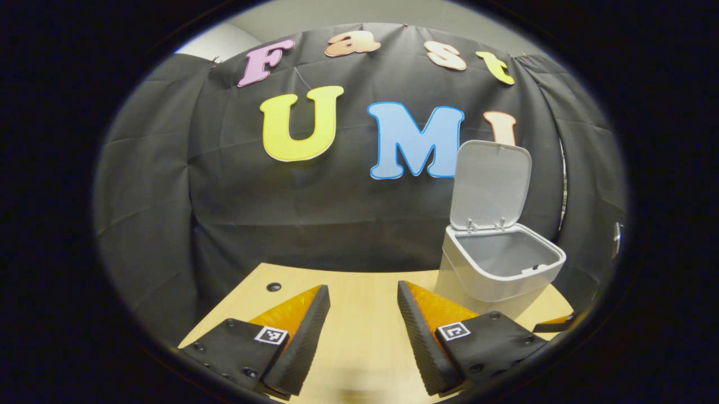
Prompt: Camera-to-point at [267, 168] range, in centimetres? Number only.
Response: 62.1

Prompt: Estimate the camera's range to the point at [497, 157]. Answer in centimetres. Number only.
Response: 28.6

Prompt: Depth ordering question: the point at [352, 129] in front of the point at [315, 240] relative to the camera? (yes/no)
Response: yes

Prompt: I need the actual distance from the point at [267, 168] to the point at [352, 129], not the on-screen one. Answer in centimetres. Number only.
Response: 36.4

